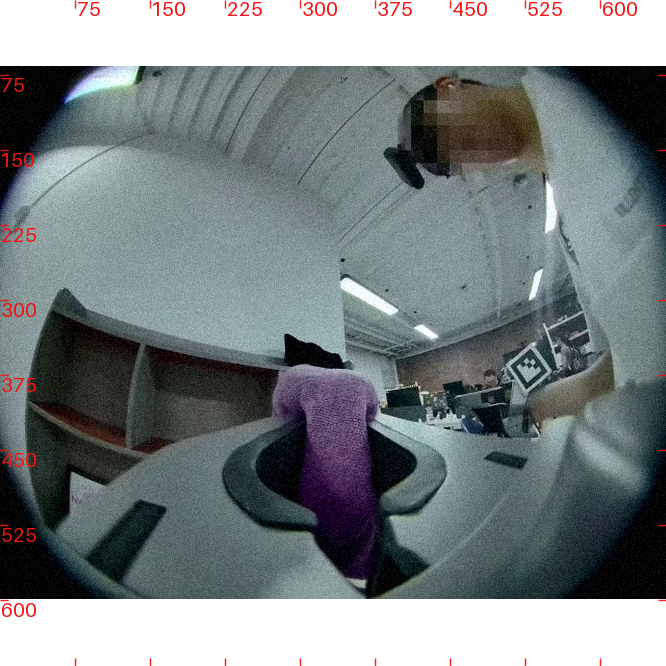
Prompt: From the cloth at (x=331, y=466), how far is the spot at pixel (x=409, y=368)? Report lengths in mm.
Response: 6032

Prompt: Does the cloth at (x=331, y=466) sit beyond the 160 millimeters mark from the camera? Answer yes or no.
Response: No.

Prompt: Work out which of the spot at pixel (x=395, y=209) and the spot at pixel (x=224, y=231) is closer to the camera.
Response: spot at pixel (x=224, y=231)

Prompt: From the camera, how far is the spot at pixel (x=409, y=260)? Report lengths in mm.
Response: 1999

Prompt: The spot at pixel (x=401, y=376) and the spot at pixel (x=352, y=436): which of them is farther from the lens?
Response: spot at pixel (x=401, y=376)

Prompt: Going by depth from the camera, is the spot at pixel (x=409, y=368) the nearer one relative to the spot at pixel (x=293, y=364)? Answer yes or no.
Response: No.

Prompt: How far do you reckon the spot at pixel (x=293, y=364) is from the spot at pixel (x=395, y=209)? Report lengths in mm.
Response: 1850

